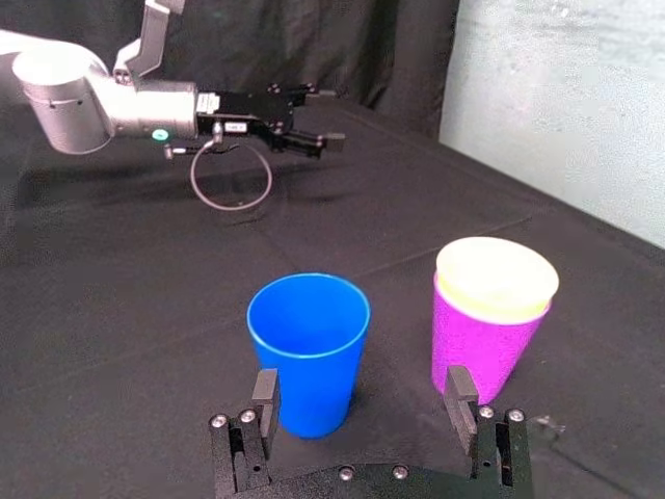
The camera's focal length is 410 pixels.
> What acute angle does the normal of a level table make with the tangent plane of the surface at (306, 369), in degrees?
about 7 degrees
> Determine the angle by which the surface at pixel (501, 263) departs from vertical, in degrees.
about 90 degrees
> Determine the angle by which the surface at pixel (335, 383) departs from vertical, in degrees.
about 7 degrees
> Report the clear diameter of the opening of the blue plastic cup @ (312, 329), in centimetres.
about 6 centimetres
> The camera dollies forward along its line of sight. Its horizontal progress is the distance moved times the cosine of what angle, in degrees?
about 34 degrees
